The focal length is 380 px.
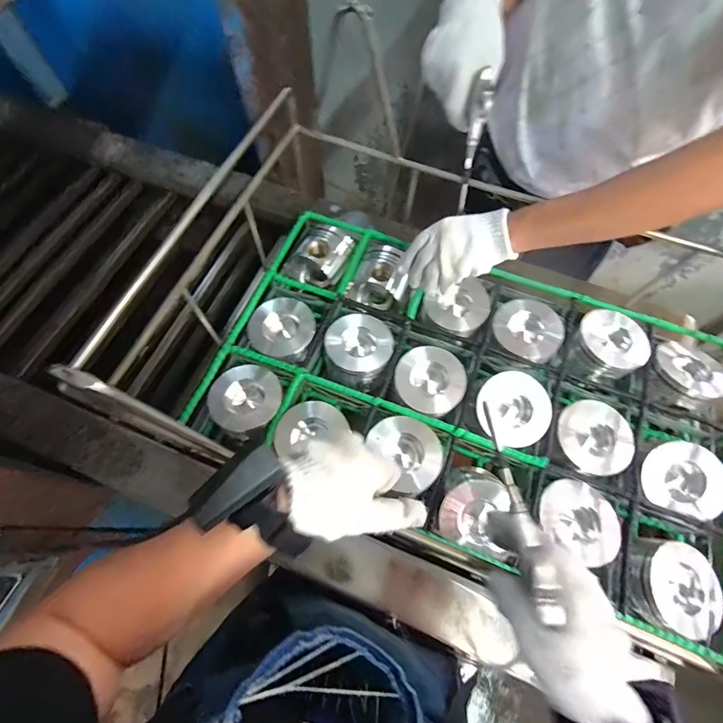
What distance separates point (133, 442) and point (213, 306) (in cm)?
37.8

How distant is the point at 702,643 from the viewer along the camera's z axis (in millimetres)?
483

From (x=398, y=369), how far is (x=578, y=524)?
1.112 feet

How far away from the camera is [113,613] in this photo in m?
0.251

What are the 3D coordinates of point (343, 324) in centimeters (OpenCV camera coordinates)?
(-3.0, -6.3, 64.6)

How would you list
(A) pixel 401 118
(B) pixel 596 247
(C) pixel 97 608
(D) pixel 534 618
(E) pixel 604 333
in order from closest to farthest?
(C) pixel 97 608
(D) pixel 534 618
(E) pixel 604 333
(B) pixel 596 247
(A) pixel 401 118

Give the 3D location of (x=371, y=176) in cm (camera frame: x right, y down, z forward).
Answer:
(3.3, -62.3, 128.1)

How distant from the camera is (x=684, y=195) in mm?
417

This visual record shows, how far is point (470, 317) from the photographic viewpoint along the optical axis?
0.669 metres

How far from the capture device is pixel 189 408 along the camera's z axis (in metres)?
0.580

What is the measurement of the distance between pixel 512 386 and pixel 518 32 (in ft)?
1.781

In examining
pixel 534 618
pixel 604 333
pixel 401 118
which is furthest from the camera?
pixel 401 118

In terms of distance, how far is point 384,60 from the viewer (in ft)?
2.998

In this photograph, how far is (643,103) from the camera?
49.3 centimetres

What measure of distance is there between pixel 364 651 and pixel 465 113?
2.000ft

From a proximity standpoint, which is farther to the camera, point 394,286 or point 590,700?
point 394,286

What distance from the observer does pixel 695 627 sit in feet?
1.584

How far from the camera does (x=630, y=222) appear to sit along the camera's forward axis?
0.455 metres

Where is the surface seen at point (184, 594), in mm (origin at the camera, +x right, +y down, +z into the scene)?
(-126, 167, 272)

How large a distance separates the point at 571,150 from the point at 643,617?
67.0 centimetres

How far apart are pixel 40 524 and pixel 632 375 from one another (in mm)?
953

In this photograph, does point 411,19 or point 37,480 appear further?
point 411,19

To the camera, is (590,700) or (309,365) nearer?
(590,700)
